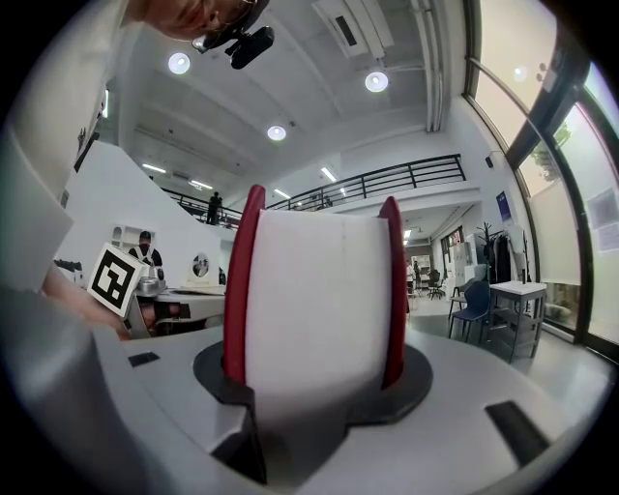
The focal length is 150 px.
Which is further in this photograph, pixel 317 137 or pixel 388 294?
pixel 317 137

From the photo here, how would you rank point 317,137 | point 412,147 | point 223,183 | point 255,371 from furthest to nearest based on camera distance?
point 223,183 > point 317,137 > point 412,147 > point 255,371

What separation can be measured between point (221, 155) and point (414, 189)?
7295 mm

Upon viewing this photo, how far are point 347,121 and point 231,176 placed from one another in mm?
6174

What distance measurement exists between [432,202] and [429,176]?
831 millimetres

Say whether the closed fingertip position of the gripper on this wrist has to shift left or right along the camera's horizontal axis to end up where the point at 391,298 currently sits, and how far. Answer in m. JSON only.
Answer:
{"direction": "right", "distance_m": 0.076}

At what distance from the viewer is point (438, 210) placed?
2829 mm

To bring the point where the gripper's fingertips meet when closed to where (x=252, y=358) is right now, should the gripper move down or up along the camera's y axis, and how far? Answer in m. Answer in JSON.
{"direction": "down", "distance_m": 0.040}

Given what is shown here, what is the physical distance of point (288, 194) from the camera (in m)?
7.85

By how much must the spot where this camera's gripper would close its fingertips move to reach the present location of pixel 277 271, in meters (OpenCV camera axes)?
(-0.021, -0.033, 0.008)

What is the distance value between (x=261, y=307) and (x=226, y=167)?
8.23 meters

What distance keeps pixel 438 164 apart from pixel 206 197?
1147.2 centimetres

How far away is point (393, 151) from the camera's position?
3406 mm

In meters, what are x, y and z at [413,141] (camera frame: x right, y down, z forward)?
(2.839, -2.933, 3.072)

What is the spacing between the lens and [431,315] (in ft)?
8.34

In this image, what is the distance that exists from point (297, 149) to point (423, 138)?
4296 millimetres

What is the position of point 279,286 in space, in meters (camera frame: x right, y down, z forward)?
(-0.026, 0.032, 0.112)

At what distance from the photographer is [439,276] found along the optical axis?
16.553 feet

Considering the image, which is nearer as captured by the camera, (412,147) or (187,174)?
(412,147)

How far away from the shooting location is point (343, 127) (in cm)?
402.6

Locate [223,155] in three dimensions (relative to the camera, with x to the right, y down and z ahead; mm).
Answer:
(-3901, -4034, 5267)

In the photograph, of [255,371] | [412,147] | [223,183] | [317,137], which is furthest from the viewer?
[223,183]

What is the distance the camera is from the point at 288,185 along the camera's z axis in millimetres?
6979

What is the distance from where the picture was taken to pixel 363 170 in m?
3.89

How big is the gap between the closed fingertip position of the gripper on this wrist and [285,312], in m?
0.01

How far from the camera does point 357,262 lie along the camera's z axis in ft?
0.39

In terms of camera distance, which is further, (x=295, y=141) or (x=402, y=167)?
(x=295, y=141)
